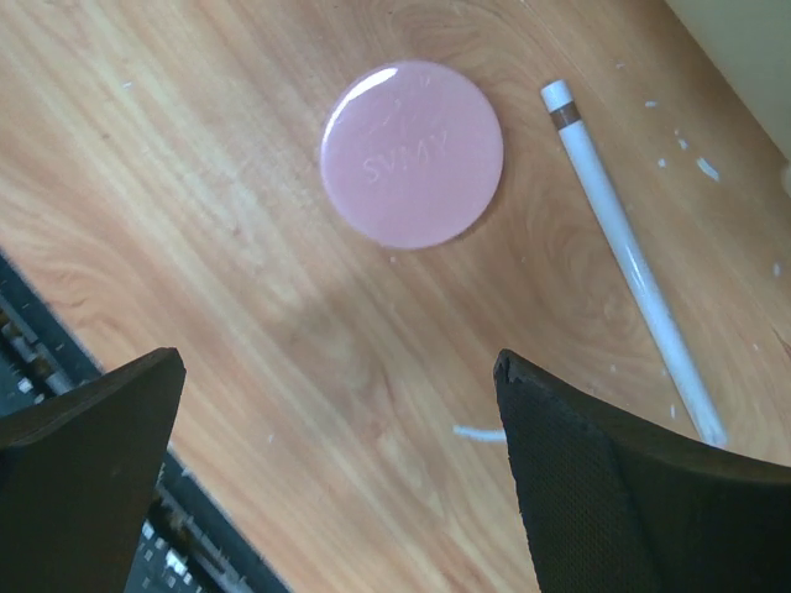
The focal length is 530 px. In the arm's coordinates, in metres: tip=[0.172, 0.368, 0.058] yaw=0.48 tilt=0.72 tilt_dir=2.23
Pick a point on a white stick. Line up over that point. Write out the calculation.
White stick: at (632, 260)
Spot straight below the gripper: (354, 330)
Error right in the image ~ 0.089 m
Error up in the image ~ 0.027 m
Image right, in the arm's axes = (cos(yaw), sin(yaw)) = (cos(0.48), sin(0.48)) = (0.887, 0.462)
Image up, in the arm's axes = (-sin(yaw), cos(yaw)) = (-0.462, 0.887)
Move = error right * image right + error up * image up = 0.089 * (0.887, 0.462) + 0.027 * (-0.462, 0.887) = (0.066, 0.065) m
Target = tip + move = (0.172, 0.368) + (0.066, 0.065) = (0.238, 0.433) m
Length of the move = sqrt(0.066**2 + 0.065**2) = 0.093 m
Lined up before the move (within 0.02 m)? 0.093 >= 0.02, so no
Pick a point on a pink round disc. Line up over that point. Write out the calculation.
Pink round disc: at (412, 153)
Spot straight below the gripper: (354, 330)
Error right in the image ~ 0.020 m
Error up in the image ~ 0.058 m
Image right, in the arm's axes = (cos(yaw), sin(yaw)) = (cos(0.48), sin(0.48)) = (0.887, 0.462)
Image up, in the arm's axes = (-sin(yaw), cos(yaw)) = (-0.462, 0.887)
Move = error right * image right + error up * image up = 0.020 * (0.887, 0.462) + 0.058 * (-0.462, 0.887) = (-0.009, 0.061) m
Target = tip + move = (0.172, 0.368) + (-0.009, 0.061) = (0.163, 0.429) m
Length of the move = sqrt((-0.009)**2 + 0.061**2) = 0.062 m
Lined up before the move (within 0.02 m)? 0.062 >= 0.02, so no
